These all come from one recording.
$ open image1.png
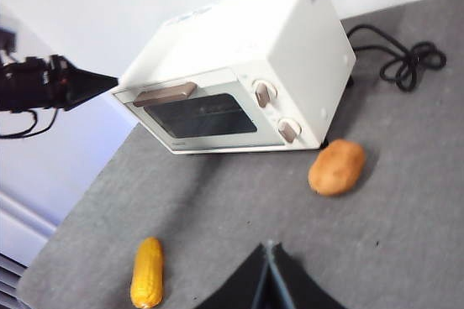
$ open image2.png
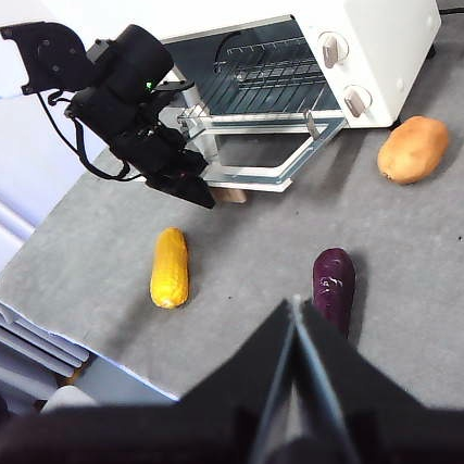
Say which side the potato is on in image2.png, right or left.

right

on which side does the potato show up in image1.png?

right

